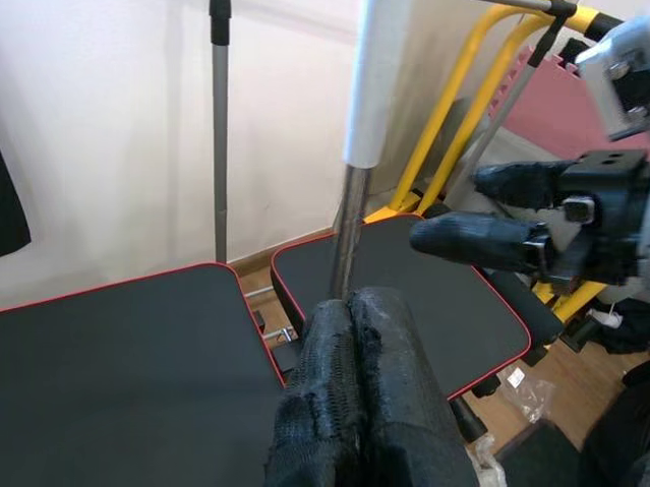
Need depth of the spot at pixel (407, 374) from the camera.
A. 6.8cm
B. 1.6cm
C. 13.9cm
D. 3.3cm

A

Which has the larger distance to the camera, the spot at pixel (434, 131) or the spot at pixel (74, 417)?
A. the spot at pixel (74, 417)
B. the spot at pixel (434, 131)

B

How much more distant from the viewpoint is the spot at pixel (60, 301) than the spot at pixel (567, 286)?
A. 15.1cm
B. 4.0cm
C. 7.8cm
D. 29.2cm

D

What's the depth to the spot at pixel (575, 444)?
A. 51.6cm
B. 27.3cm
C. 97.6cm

C

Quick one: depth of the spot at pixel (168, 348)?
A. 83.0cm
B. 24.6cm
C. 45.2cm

C

